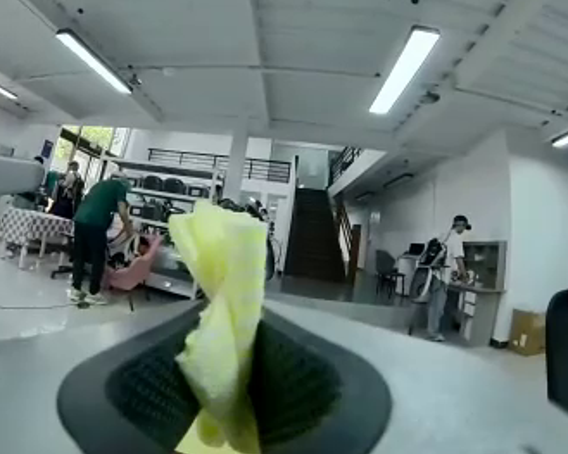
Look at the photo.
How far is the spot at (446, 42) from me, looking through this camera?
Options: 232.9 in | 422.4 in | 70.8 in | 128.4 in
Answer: 70.8 in
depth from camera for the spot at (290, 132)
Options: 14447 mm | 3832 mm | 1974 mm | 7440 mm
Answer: 3832 mm
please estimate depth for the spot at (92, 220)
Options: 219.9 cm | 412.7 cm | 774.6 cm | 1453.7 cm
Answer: 219.9 cm
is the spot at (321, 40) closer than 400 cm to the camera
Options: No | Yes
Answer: Yes
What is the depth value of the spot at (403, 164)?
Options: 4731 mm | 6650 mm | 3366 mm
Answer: 4731 mm
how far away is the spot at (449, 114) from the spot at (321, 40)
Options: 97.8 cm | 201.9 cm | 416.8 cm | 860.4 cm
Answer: 201.9 cm
